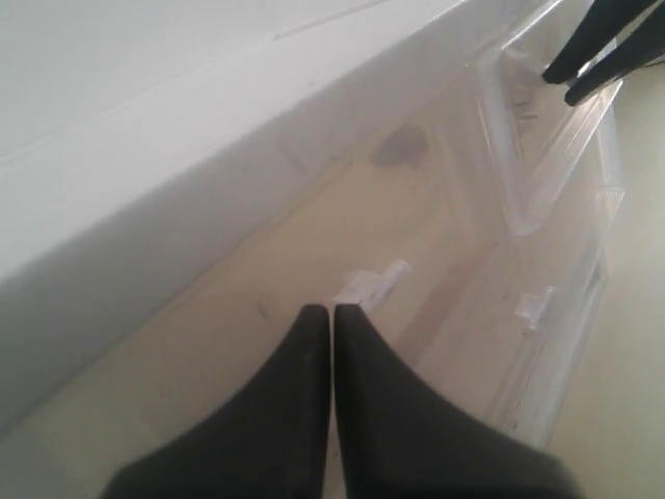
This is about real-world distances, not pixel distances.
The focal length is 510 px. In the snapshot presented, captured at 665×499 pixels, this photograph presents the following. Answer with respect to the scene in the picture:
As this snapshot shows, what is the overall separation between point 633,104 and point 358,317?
68.1cm

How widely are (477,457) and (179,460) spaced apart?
0.03 metres

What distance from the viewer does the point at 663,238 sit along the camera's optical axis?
1.336 ft

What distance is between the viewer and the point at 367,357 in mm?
91

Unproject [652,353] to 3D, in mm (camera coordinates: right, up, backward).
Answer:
(199, -79, -320)

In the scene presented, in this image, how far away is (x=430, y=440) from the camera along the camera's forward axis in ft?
0.21

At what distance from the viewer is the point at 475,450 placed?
60 mm

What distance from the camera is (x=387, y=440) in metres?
0.06

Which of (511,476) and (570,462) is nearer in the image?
(511,476)

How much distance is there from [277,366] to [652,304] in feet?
1.16

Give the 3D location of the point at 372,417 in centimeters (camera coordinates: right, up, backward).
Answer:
(0.6, -2.6, -6.9)

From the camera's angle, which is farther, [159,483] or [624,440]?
[624,440]

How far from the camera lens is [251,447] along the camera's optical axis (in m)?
0.06

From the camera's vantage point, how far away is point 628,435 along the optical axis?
0.923 feet

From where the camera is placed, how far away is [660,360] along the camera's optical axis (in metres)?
0.31

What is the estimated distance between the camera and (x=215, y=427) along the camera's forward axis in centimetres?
6.8

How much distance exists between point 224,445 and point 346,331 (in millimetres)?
45

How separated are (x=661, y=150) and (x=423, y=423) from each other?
57.0 cm

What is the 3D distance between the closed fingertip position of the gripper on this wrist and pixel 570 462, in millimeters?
226

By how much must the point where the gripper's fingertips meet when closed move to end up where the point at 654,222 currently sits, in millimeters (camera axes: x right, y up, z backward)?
(267, 35, -310)

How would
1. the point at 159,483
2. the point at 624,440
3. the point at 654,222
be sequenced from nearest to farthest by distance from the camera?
1. the point at 159,483
2. the point at 624,440
3. the point at 654,222

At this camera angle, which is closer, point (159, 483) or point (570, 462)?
point (159, 483)

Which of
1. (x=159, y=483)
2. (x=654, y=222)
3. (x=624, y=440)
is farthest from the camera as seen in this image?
(x=654, y=222)

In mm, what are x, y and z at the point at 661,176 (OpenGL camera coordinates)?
(311, 47, -486)

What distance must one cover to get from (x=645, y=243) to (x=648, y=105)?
305 millimetres

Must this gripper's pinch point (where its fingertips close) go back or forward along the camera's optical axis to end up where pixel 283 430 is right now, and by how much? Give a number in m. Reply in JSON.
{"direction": "back", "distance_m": 0.053}
